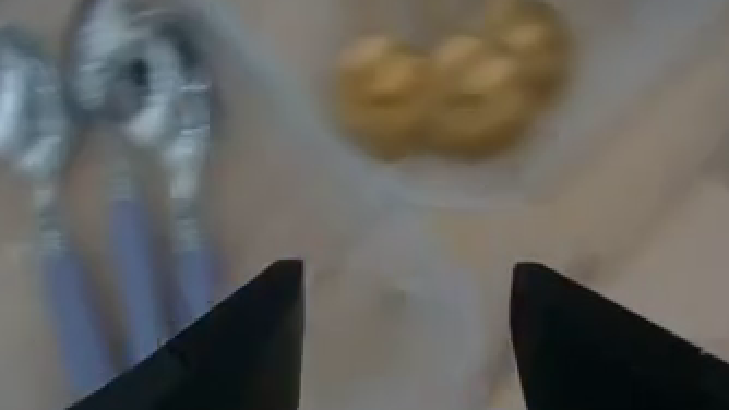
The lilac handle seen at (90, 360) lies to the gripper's left.
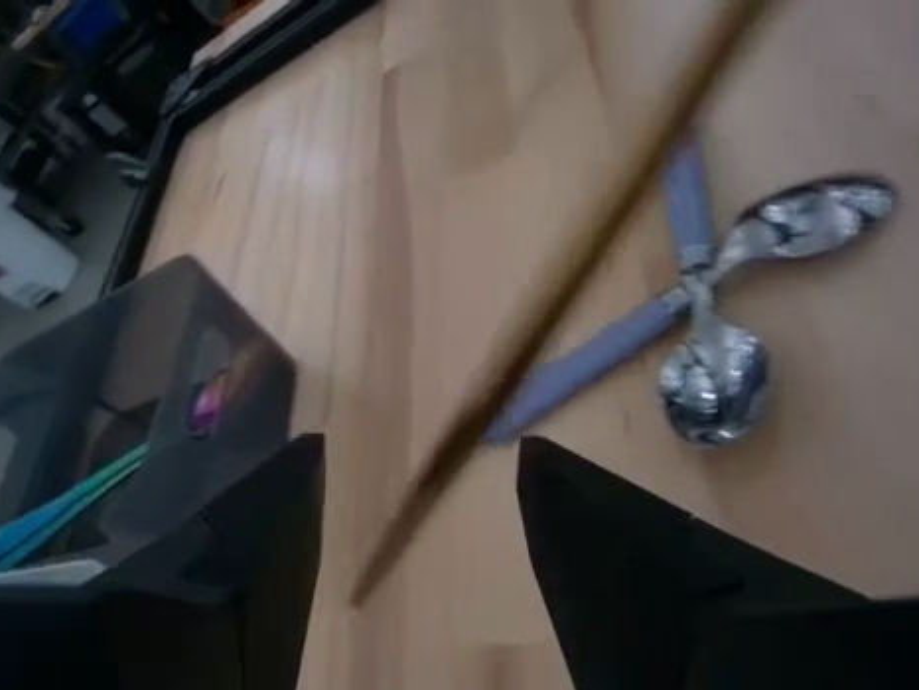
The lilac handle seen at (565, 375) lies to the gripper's right.
